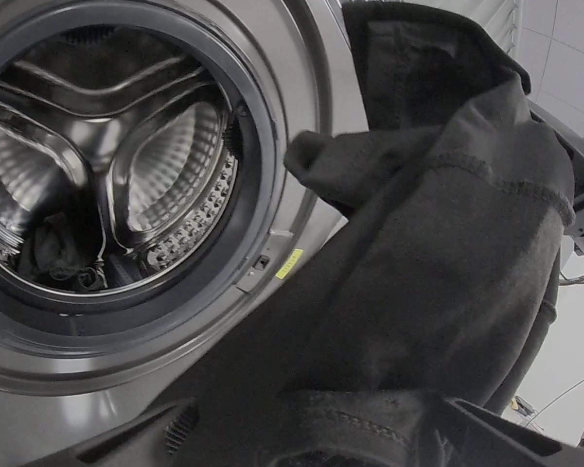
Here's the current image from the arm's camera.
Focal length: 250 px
distance camera to the surface at (94, 150): 36.8 centimetres
nearest to cam (the surface at (420, 62)|the shiny silver drum at pixel (97, 154)): the surface at (420, 62)
the surface at (417, 81) distance from viewpoint: 11.5 centimetres
